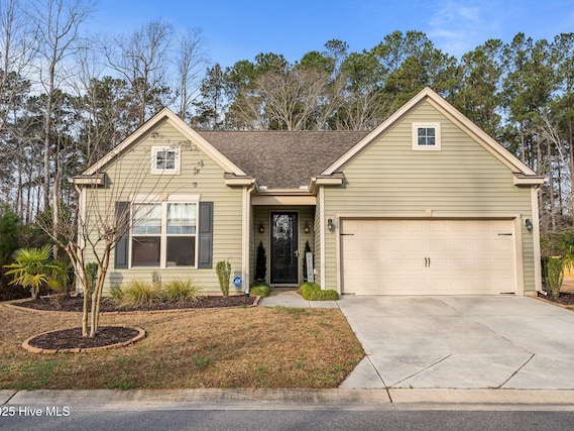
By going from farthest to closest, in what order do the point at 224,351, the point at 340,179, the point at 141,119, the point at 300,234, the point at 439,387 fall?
1. the point at 141,119
2. the point at 300,234
3. the point at 340,179
4. the point at 224,351
5. the point at 439,387

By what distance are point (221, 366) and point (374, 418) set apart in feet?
6.41

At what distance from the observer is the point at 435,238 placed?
33.7 feet

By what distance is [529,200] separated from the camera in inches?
403

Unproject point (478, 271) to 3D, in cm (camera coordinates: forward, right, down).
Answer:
(1013, 506, 146)

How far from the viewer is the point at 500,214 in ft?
33.3

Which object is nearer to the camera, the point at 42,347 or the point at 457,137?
the point at 42,347

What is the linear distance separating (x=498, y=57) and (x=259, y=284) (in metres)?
24.4

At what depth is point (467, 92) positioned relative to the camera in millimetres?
23820

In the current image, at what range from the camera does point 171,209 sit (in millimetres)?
10616

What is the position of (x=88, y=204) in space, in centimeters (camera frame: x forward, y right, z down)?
(1034, -515, -29)

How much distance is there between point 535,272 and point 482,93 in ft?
60.5

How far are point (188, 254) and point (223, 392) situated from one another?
22.2 feet

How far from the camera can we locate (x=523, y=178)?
10.1 metres

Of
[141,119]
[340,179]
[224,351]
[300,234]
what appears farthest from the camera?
[141,119]

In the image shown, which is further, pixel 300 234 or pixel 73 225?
pixel 300 234

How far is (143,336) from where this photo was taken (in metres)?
6.06

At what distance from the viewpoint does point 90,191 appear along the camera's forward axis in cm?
1034

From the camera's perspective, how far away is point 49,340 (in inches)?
230

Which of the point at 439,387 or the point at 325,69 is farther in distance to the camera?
the point at 325,69

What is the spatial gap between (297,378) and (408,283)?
21.5ft

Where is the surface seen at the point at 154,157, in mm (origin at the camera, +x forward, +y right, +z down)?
(10704, -3567, -1556)

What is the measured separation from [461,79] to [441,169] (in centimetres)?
1833
